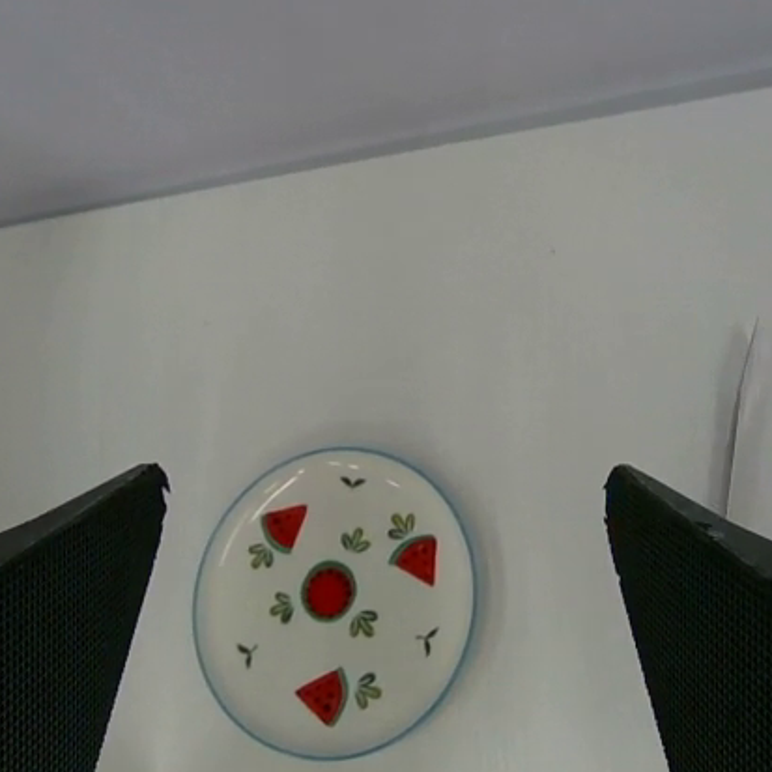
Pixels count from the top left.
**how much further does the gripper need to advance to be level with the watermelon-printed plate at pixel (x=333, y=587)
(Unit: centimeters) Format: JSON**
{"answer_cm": 13.5}

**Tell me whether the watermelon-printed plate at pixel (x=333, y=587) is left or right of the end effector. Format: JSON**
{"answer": "left"}

